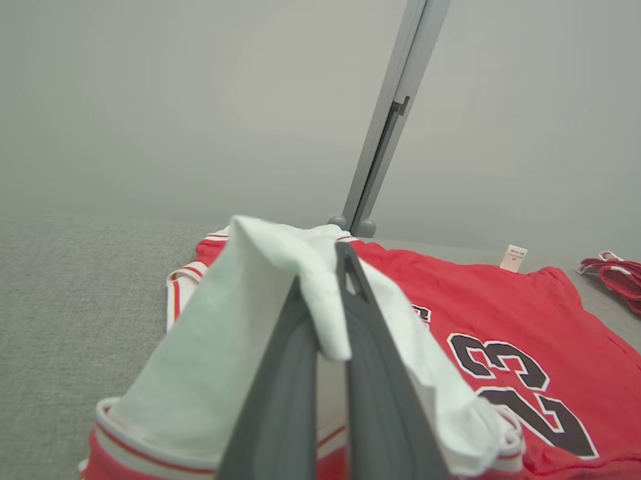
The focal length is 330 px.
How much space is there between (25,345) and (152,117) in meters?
0.444

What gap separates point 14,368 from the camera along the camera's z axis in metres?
0.188

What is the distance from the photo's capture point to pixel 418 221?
75.6 cm

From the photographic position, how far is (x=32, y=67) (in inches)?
18.82

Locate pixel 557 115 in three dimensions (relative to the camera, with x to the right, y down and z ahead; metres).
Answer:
(0.507, -0.267, 0.650)

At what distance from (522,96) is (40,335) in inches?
31.02

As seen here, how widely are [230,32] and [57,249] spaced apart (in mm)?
395

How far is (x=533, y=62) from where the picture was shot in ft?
1.897

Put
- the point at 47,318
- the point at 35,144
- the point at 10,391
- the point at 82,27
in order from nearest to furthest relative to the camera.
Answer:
the point at 10,391 < the point at 47,318 < the point at 82,27 < the point at 35,144

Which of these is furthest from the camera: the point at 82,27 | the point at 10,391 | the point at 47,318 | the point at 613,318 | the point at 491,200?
the point at 491,200

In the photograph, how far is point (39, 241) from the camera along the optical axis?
0.286 meters

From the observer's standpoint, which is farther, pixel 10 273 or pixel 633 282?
pixel 633 282

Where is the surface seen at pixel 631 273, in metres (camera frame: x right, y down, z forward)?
(0.407, 0.044, 0.394)

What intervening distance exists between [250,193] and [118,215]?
247 mm

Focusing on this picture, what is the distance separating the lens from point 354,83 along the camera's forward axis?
1.833 feet

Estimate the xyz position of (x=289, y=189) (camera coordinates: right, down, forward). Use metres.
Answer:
(-0.059, -0.102, 0.654)

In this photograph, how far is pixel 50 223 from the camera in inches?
12.27

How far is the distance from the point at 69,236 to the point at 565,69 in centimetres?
83.8

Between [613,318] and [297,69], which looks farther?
[297,69]

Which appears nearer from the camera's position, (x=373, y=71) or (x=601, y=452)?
(x=601, y=452)

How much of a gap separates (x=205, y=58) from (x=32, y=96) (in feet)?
0.886

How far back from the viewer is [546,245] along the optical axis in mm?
873

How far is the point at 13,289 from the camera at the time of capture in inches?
9.26
